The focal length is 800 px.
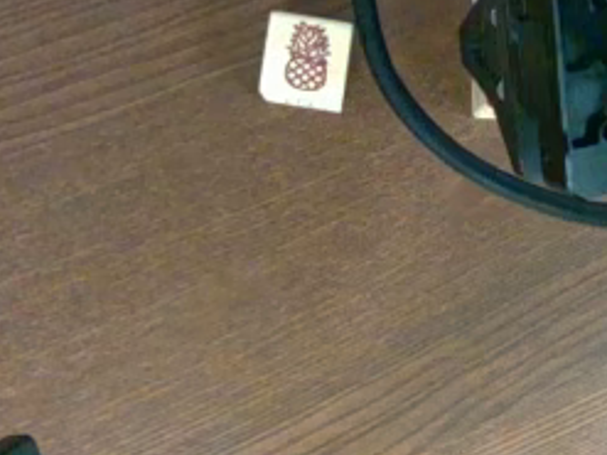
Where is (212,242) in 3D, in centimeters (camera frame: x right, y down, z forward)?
(-3.4, 0.5, 32.5)

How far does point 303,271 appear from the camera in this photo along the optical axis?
32.3cm

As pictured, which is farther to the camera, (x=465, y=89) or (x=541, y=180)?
(x=465, y=89)

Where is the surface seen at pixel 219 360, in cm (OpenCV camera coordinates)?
(-3.1, 5.2, 32.5)

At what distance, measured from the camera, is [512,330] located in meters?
0.319

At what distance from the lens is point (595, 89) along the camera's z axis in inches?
7.35

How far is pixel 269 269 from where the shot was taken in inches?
12.76

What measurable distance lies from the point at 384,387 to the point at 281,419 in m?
0.042

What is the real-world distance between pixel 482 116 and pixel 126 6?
148 mm

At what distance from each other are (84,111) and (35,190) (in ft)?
0.116

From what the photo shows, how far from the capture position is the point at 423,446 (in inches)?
12.65

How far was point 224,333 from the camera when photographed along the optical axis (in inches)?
12.79

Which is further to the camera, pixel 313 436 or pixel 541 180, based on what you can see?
pixel 313 436

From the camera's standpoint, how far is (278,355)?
0.324 meters

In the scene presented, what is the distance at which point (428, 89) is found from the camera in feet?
1.053

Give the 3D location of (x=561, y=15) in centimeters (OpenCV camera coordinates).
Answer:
(6.1, -5.0, 18.0)

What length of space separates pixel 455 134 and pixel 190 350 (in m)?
0.135

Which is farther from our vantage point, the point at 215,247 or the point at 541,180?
the point at 215,247

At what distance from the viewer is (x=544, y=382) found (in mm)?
319

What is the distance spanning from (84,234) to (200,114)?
64mm

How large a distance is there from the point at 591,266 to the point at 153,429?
0.185 m
